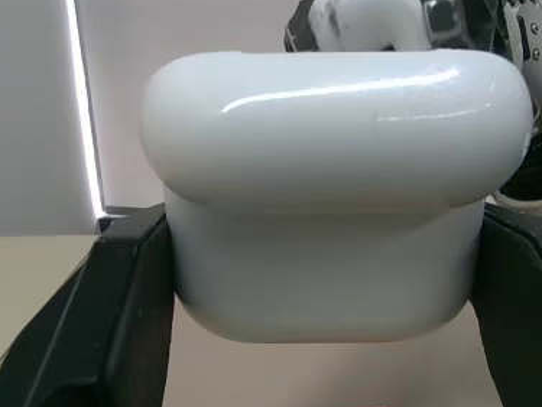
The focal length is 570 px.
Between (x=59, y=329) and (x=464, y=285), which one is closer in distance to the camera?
(x=59, y=329)

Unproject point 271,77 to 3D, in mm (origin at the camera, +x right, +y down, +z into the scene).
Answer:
(0, -17, 74)

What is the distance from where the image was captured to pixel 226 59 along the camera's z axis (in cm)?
7.8

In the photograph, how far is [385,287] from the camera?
9.0cm

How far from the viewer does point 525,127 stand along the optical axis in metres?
0.075

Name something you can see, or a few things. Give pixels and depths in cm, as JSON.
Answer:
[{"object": "white case", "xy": [337, 191], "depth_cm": 7.5}]

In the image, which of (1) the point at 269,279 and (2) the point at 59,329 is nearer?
(2) the point at 59,329

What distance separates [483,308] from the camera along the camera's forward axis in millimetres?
91

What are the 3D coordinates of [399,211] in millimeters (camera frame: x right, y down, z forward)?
(18, 1, 80)

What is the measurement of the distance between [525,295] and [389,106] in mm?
32

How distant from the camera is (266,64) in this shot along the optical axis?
0.076 m

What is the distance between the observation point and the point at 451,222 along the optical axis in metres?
0.085

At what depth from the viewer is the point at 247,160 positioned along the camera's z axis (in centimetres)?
7.3

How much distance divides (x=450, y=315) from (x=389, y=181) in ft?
0.107

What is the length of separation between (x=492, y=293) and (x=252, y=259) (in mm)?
37

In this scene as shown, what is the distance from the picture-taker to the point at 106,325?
6.5 cm

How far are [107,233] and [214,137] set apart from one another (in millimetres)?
26
